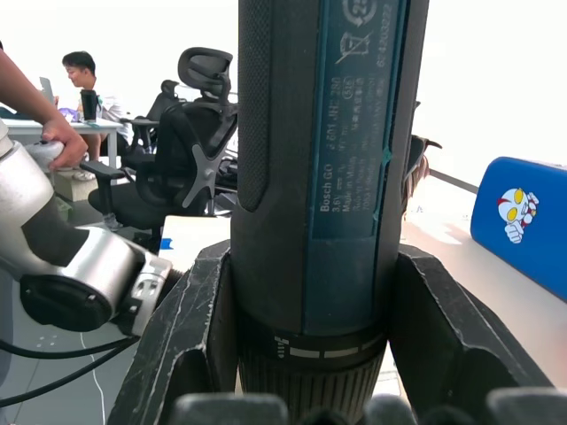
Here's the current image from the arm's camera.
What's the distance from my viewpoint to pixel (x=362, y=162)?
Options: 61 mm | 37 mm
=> 61 mm
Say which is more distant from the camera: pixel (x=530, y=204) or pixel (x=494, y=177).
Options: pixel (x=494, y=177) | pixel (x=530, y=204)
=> pixel (x=494, y=177)
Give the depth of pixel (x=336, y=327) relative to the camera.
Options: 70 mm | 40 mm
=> 70 mm
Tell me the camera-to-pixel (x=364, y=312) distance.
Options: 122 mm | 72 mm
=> 72 mm
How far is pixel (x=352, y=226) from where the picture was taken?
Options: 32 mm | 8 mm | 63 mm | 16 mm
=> 63 mm
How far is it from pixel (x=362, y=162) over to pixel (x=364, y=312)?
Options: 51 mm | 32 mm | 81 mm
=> 32 mm
